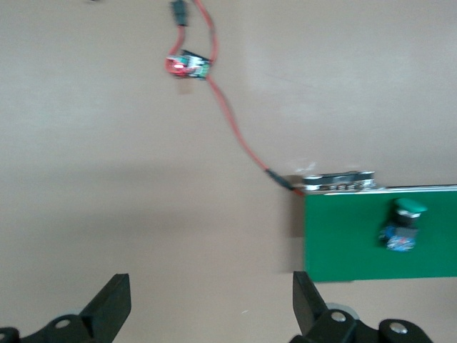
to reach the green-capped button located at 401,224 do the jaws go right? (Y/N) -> Y.
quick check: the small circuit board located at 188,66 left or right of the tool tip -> The small circuit board located at 188,66? left.
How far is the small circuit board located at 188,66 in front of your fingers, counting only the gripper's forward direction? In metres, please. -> That'd be 0.302 m.
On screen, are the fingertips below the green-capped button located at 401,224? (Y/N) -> Y.
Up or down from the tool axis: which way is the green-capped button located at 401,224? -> For pointing at the green-capped button located at 401,224, the required vertical shift in the gripper's frame is down.
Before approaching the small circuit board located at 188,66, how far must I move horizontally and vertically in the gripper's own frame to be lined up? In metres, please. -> Go 0.059 m to the left and 0.212 m up.
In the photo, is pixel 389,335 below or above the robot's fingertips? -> In the photo, pixel 389,335 is below the robot's fingertips.
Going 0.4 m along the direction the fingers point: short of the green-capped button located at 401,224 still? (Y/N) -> N.
